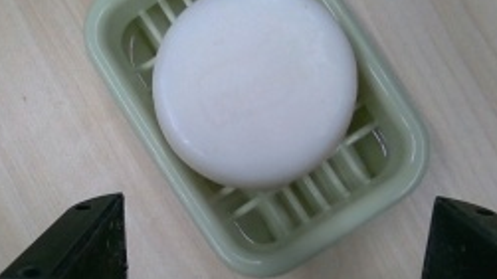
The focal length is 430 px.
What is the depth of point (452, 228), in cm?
8.8
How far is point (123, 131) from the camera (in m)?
0.187
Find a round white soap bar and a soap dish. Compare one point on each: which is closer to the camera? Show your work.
Round white soap bar: at (256, 64), depth: about 13.0 cm
Soap dish: at (266, 228), depth: about 16.9 cm
Compare the depths: 13.0 < 16.9
Answer: round white soap bar
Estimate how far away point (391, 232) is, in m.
0.178
